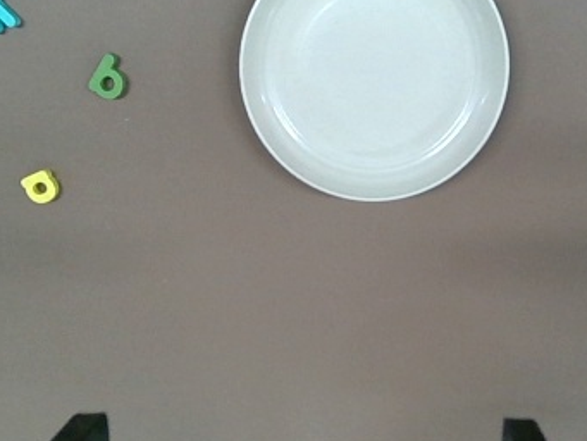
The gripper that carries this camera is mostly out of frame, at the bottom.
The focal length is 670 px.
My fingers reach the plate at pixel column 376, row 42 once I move 3.0 centimeters right, 13.1 centimeters up and 35.7 centimeters forward.
